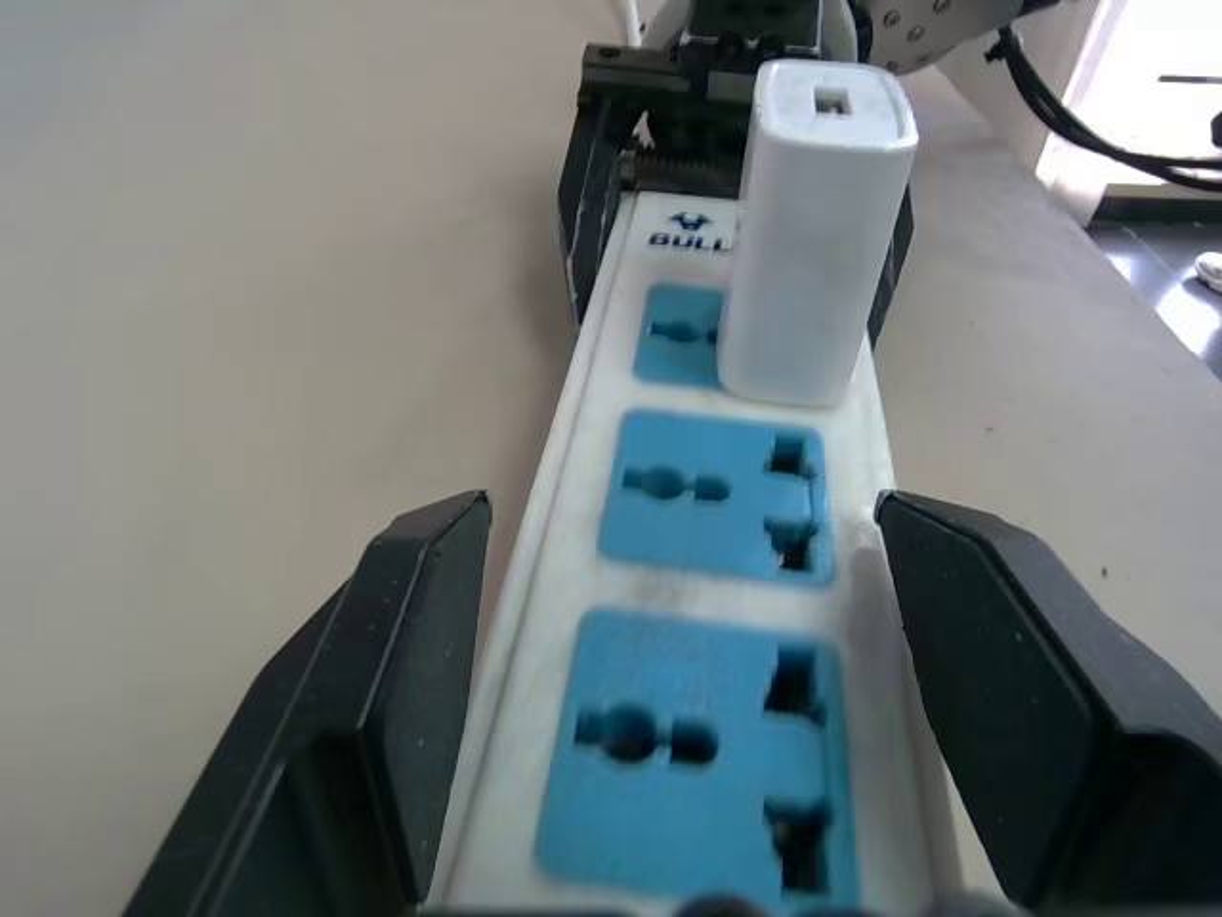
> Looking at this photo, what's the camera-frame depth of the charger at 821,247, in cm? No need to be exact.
roughly 11 centimetres
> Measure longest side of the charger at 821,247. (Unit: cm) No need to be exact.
roughly 6 centimetres
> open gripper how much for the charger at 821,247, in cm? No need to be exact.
roughly 2 centimetres
